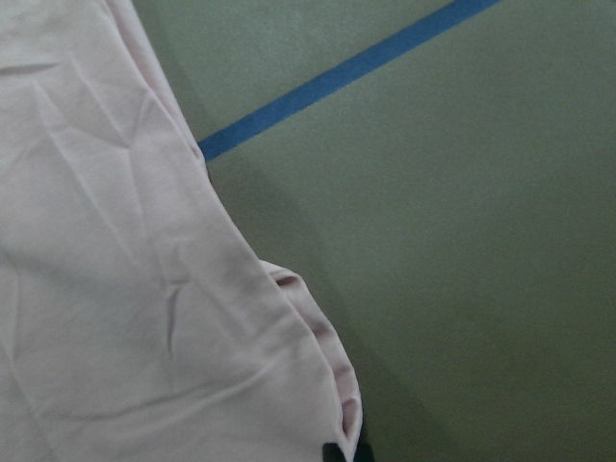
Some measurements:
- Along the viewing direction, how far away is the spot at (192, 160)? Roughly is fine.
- Depth: 178 mm.
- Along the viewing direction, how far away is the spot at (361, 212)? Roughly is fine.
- Depth: 179 mm.
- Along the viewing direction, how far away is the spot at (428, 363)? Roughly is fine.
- Depth: 166 mm.
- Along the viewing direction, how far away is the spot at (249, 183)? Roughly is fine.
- Depth: 186 mm.
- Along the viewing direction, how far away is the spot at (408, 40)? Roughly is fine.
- Depth: 191 mm.
